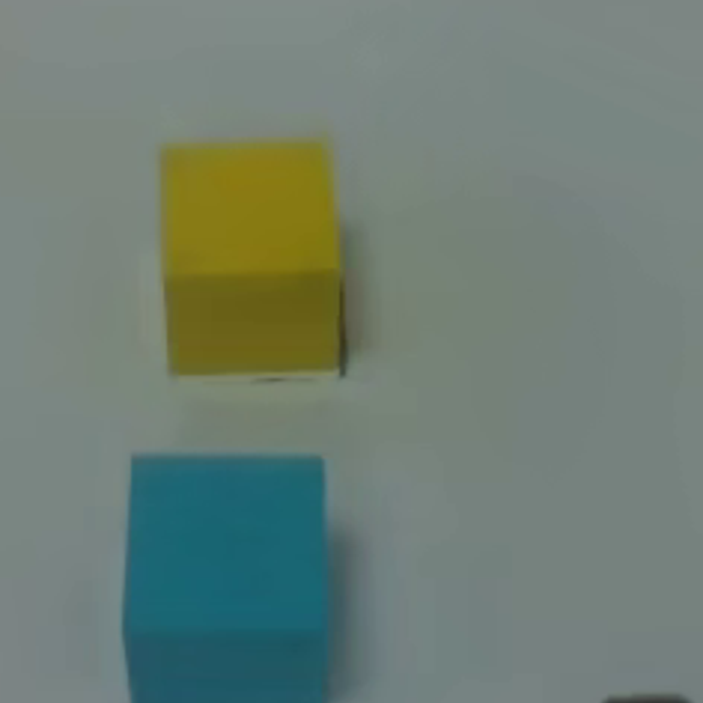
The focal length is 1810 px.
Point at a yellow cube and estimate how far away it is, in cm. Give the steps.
Position in the image: (254, 251)
Edges: (253, 144), (253, 373)
Apparent span = 373 - 144 = 229 px
Real span ≈ 5.4 cm
Distance = focal length * real span / apparent span = 1810 * 5.4 / 229 = 42.7 cm
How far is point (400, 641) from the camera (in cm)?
39.2
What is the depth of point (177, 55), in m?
0.49
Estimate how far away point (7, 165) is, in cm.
46.9
